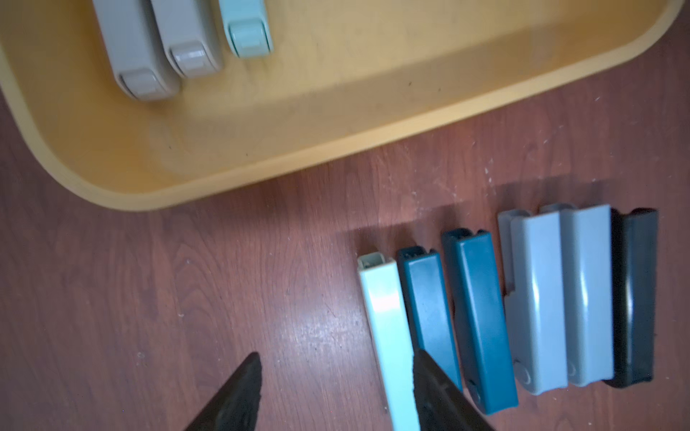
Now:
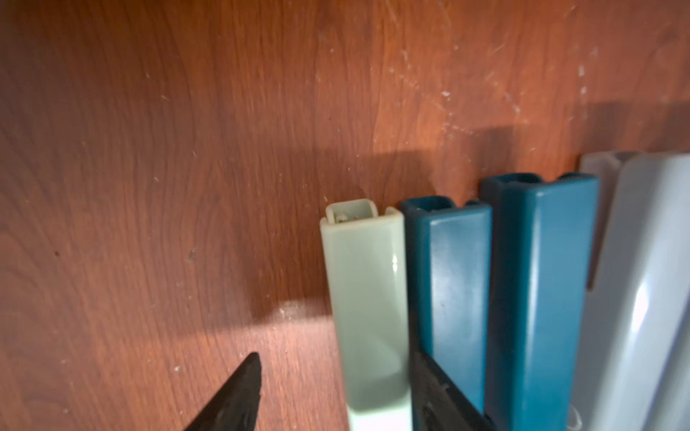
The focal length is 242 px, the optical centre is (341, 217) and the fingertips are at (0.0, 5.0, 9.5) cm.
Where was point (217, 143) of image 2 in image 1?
[300, 232]
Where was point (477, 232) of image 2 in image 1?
[434, 266]
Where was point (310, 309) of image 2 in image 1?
[353, 318]
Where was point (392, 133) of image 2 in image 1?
[388, 216]
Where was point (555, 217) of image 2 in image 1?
[472, 255]
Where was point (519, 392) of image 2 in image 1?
[480, 363]
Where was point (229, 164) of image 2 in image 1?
[306, 242]
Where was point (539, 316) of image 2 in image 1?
[478, 314]
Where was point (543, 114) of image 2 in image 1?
[470, 195]
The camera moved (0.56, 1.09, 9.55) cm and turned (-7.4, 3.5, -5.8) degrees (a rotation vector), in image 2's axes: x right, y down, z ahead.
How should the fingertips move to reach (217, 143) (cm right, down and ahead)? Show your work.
Match in image 1: (300, 232)
Lens distortion: small
Corrected for the turn = (300, 232) rotated by (7.4, -3.5, 5.8) degrees = (285, 196)
Shift in x = 285 - 217 = 68 px
Pixels from centre = 285 - 341 = -56 px
Depth = (focal length * move right - pixels from centre * move ahead) / shift = (242 * 0.56 - (-56) * 9.55) / 68 = (135.52 - (-534.8)) / 68 = 670.32 / 68 = 9.9 cm
Right of the camera = (x - centre x) * depth / focal length = (217 - 341) * 9.9 / 242 = -5.1 cm
Down from the camera = (y - centre y) * depth / focal length = (143 - 217) * 9.9 / 242 = -3.0 cm
From the fingertips = (right, down, depth) - fingertips = (-5.1, -3.0, 9.9) - (0.0, 5.0, 9.5) = (-5.1, -8.0, 0.4) cm
Would closing now pinch that exact spot? no
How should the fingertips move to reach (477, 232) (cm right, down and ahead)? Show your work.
Match in image 1: (434, 266)
Lens distortion: small
Corrected for the turn = (434, 266) rotated by (7.4, -3.5, 5.8) degrees = (412, 241)
Shift in x = 412 - 477 = -65 px
Pixels from centre = 412 - 341 = 71 px
Depth = (focal length * move right - pixels from centre * move ahead) / shift = (242 * 0.56 - 71 * 9.55) / (-65) = (135.52 - 678.05) / (-65) = -542.53 / (-65) = 8.3 cm
Right of the camera = (x - centre x) * depth / focal length = (477 - 341) * 8.3 / 242 = 4.7 cm
Down from the camera = (y - centre y) * depth / focal length = (232 - 217) * 8.3 / 242 = 0.5 cm
From the fingertips = (right, down, depth) - fingertips = (4.7, 0.5, 8.3) - (0.0, 5.0, 9.5) = (4.7, -4.5, -1.2) cm
Would closing now pinch that exact spot? no
